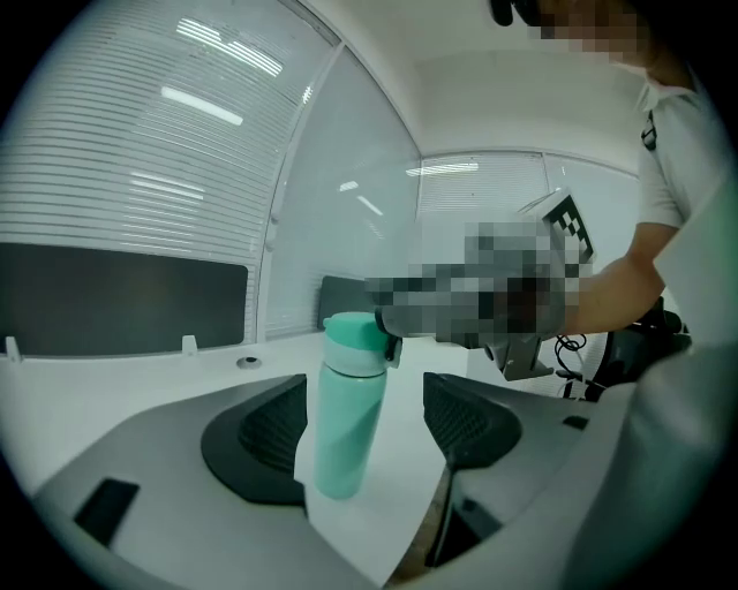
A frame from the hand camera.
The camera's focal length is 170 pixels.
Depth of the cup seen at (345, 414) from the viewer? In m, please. 0.126 m
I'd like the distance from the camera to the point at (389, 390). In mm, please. 405 mm
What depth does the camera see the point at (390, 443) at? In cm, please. 24.0 cm
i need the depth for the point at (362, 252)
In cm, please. 95.5 cm
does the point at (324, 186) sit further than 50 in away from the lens nope
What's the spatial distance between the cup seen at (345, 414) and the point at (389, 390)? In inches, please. 12.7 in
